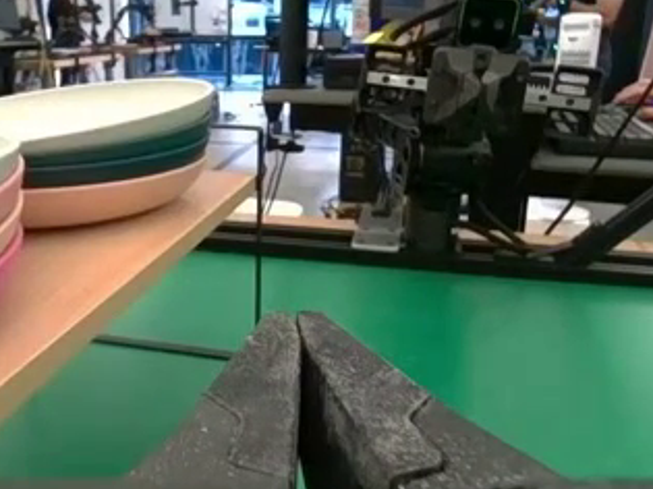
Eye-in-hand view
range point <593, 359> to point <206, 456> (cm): 54.0
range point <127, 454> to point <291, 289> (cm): 28.9
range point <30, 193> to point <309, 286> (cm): 39.3
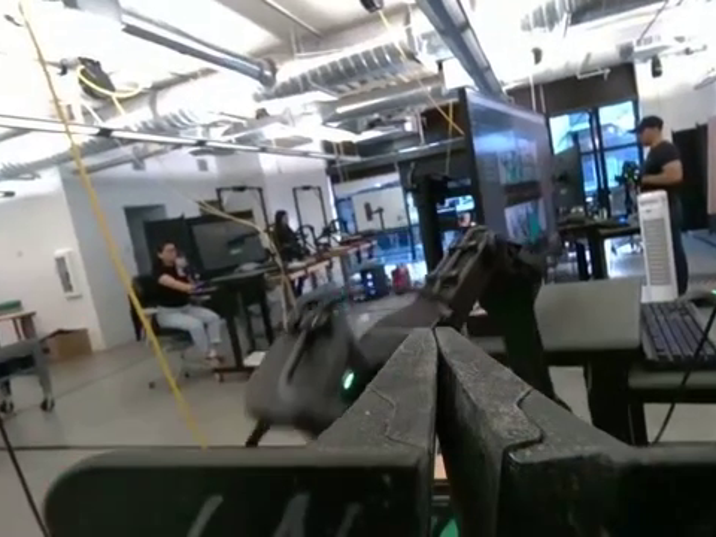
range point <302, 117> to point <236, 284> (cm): 216.1
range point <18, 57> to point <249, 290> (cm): 230.6
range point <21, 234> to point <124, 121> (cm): 230.3
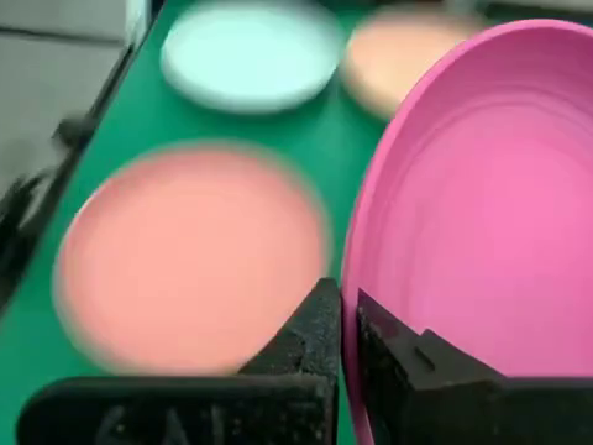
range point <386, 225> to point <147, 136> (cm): 31.5
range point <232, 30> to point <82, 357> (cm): 37.4
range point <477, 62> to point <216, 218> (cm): 23.8
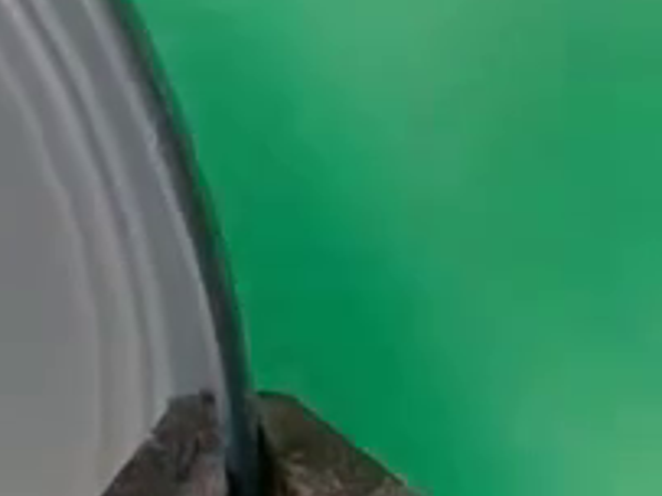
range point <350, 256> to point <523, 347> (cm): 5.8
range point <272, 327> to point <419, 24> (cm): 10.7
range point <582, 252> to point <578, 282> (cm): 0.8
